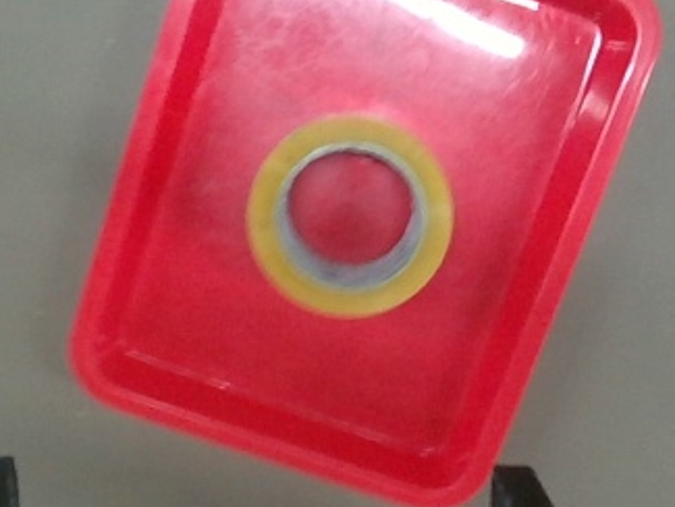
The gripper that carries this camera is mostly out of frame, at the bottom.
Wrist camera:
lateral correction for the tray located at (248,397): left
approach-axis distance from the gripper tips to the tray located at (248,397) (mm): 334
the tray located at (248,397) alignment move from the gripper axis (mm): 28 left, 111 down
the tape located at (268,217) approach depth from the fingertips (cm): 31.7
